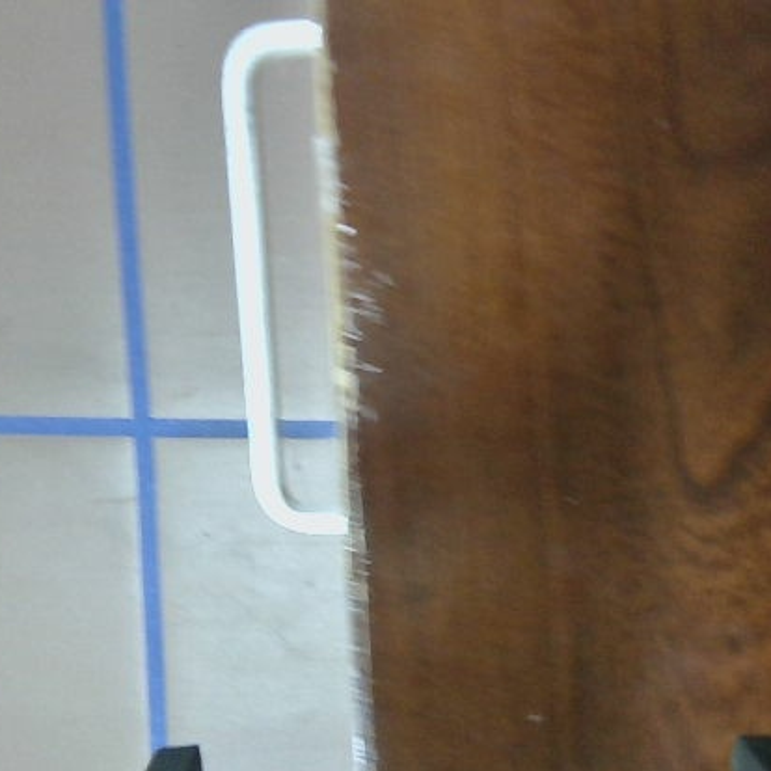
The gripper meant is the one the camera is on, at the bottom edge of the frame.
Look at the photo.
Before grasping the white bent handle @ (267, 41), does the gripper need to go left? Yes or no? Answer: Yes.
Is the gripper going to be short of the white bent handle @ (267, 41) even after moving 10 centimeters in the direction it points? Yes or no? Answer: Yes.
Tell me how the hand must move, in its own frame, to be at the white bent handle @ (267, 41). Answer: Left 7.6 centimeters, up 22.5 centimeters, forward 28.4 centimeters.
